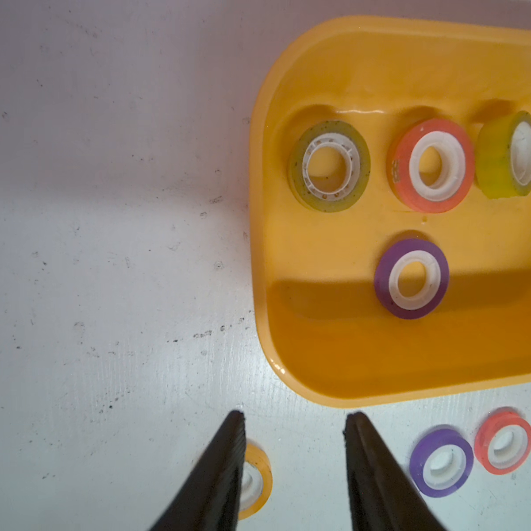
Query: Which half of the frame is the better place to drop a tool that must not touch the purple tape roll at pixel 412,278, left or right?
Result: Left.
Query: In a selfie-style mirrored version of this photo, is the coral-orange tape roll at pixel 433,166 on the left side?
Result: Yes.
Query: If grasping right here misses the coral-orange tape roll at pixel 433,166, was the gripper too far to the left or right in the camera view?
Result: Left.
